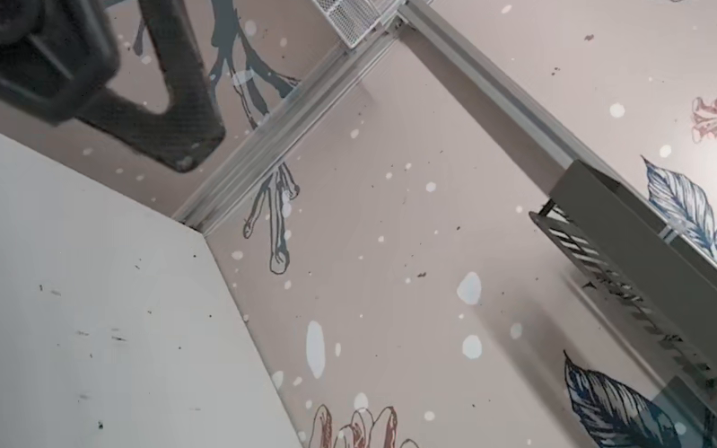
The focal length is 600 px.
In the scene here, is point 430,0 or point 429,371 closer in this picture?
point 429,371

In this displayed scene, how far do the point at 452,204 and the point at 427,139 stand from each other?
95 mm

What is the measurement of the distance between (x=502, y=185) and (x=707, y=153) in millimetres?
216

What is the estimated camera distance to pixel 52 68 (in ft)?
0.320

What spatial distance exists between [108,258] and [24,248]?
10.0 cm

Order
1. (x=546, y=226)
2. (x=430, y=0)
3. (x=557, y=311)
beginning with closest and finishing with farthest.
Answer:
(x=546, y=226) < (x=557, y=311) < (x=430, y=0)

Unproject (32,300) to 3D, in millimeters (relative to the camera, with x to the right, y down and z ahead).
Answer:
(-251, 55, 485)

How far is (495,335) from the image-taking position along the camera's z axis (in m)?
0.650

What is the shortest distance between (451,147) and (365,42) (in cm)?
19.3

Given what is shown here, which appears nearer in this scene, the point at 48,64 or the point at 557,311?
the point at 48,64

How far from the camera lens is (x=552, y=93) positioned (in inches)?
27.76

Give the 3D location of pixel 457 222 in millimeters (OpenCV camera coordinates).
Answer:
(120, -3, 716)

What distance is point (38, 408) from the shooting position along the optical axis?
1.371ft

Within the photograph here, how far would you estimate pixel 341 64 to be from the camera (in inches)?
33.23

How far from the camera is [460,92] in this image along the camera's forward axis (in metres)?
0.768

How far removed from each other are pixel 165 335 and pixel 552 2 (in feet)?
1.909

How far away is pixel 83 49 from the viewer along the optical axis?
0.316ft

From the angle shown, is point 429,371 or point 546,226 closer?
point 546,226

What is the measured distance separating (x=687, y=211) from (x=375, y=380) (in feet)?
1.226

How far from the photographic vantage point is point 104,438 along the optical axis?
44.6 centimetres

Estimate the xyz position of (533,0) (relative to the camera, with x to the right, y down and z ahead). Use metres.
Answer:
(0.226, -0.269, 0.757)

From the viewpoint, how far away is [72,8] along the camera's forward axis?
9.5 cm

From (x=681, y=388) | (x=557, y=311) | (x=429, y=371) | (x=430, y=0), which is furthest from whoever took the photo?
(x=430, y=0)
